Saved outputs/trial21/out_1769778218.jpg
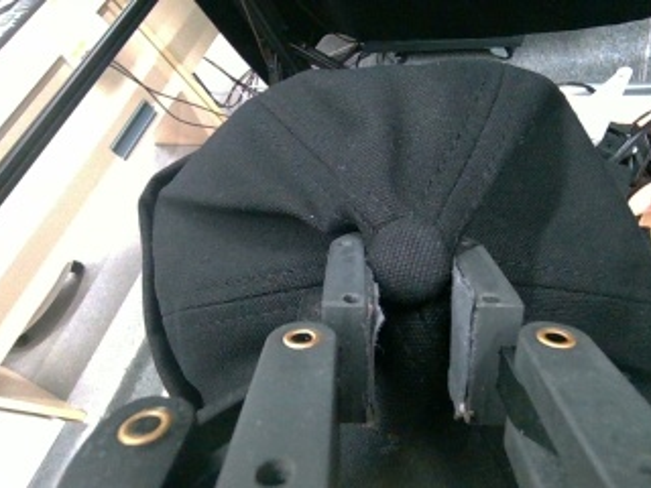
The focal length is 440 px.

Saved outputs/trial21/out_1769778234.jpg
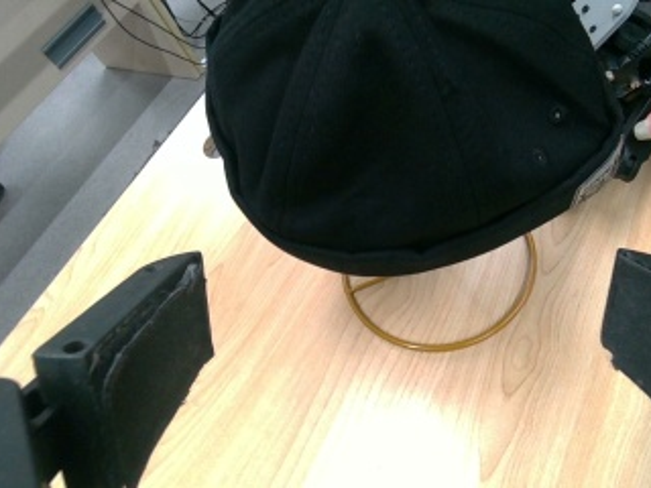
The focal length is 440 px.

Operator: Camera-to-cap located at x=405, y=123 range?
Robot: About 0.5 feet from the camera.
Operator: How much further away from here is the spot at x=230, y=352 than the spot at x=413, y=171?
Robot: Roughly 0.7 feet farther from the camera.
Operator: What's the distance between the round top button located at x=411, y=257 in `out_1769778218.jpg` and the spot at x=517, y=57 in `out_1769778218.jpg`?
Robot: I'd say 5.2 feet.
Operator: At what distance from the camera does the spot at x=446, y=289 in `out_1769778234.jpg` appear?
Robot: 1.1 feet from the camera.
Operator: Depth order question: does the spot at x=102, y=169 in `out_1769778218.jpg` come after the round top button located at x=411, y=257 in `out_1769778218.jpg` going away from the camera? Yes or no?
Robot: Yes
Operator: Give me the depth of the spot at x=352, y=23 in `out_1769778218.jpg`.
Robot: 5.2 feet, roughly.
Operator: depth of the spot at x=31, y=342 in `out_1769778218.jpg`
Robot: 6.1 feet, roughly.
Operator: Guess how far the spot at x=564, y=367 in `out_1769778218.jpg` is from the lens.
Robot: I'd say 0.2 feet.
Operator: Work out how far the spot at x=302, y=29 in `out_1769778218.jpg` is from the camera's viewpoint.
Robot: It's about 5.2 feet away.
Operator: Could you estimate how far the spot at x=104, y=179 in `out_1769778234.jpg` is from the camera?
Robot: 5.1 feet.
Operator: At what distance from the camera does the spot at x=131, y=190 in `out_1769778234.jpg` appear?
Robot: Estimated at 1.8 feet.
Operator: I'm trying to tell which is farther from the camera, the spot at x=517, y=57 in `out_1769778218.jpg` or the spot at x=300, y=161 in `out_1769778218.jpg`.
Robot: Probably the spot at x=517, y=57 in `out_1769778218.jpg`.
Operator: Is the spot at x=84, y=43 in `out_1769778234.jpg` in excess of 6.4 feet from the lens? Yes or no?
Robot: No
